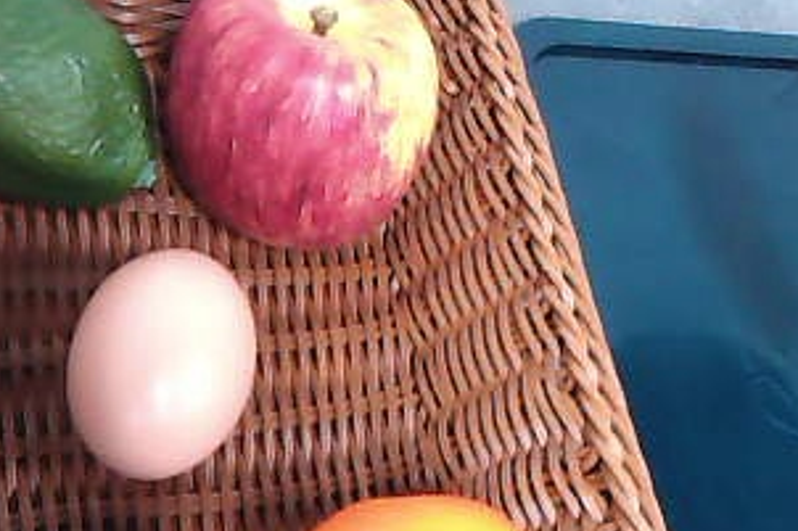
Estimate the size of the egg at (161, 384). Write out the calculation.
Physical size ≈ 5.6 cm
Opposite edges: (161, 252), (161, 476)
Size in the image = 476 − 252 = 224 px
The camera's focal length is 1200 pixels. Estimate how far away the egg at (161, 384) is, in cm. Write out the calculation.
Distance = focal length × physical size / size in the image = 1200 × 5.6 / 224 = 30.0 cm
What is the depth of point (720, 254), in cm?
43.8
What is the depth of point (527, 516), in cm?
32.5
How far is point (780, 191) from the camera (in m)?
0.464
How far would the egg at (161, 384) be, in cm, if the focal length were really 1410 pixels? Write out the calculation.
Distance = focal length × physical size / size in the image = 1410 × 5.6 / 224 = 35.2 cm
